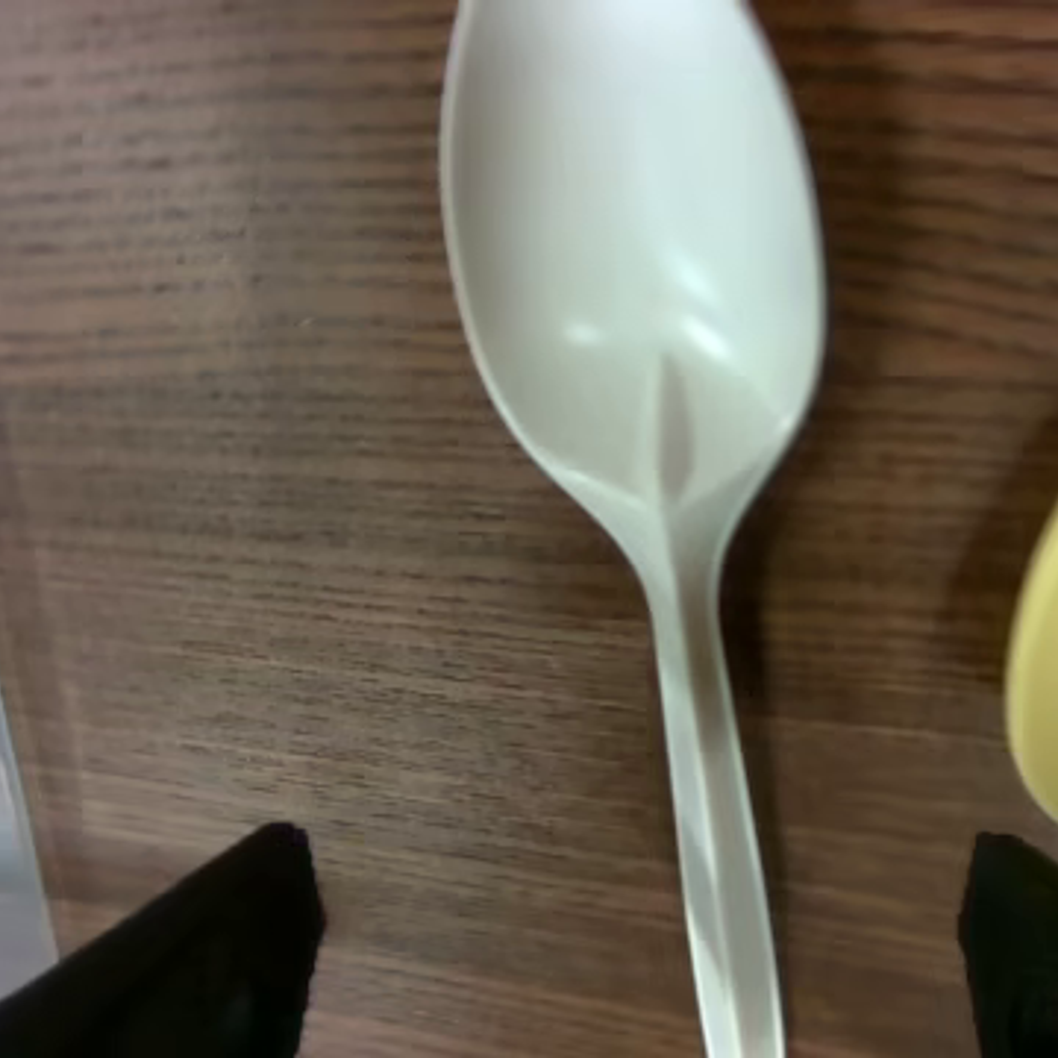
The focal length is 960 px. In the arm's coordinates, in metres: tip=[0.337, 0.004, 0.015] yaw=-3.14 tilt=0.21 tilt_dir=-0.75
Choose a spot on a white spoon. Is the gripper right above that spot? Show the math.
White spoon: at (630, 207)
Where the gripper would land: (671, 741)
Offset right in the picture: about -0.004 m
Offset up in the picture: about 0.064 m
Picture right, in the arm's axes = (cos(yaw), sin(yaw)) = (cos(-3.14), sin(-3.14)) = (-1.000, -0.002)
Picture up, in the arm's axes = (-sin(yaw), cos(yaw)) = (0.002, -1.000)
Move = offset right * picture right + offset up * picture up = -0.004 * (-1.000, -0.002) + 0.064 * (0.002, -1.000) = (0.004, -0.064) m
New position = tip + move = (0.337, 0.004) + (0.004, -0.064) = (0.341, -0.060) m
Distance to move = sqrt(0.004^2 + (-0.064)^2) = 0.064 m
Lined up (within 0.02 m)? 0.064 >= 0.02, so no
